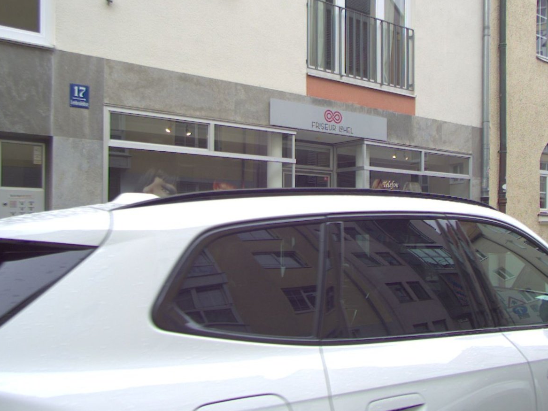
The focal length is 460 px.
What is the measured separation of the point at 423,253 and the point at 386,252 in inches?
8.2

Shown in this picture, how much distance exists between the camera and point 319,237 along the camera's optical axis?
4.84ft

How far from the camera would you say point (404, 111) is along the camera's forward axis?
25.6 ft

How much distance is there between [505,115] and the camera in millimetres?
9295

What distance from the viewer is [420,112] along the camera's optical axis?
26.2ft

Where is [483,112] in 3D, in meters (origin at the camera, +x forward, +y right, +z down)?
(8.70, 3.96, -1.65)

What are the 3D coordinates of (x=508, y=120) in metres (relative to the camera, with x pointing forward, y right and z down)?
(9.34, 4.74, -1.62)

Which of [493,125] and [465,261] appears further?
[493,125]

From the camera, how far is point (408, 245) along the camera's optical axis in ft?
5.61

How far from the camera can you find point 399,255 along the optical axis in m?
1.69

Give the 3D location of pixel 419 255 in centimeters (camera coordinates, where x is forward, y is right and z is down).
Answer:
(173, 56, 18)

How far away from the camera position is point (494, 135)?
908 cm

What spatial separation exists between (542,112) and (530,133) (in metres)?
0.66

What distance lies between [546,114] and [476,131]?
249 centimetres

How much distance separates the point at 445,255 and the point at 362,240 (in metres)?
0.32

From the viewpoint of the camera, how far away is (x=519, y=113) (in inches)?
376

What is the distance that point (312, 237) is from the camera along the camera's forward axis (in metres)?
1.47

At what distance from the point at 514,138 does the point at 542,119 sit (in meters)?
1.09

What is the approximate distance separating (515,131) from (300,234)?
9482 millimetres
